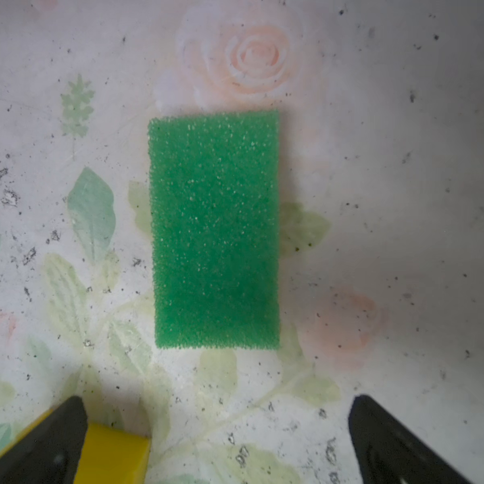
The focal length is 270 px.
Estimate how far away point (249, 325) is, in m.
0.141
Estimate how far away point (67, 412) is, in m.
0.083
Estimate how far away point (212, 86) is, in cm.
15.8
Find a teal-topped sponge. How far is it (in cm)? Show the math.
Position in the image: (216, 230)
Edges: (152, 230), (279, 230)
Size in the image = 279 - 152 = 127 px
True size ≈ 6.6 cm
Depth = focal length × true size / size in the image = 270 × 6.6 / 127 = 14.0 cm
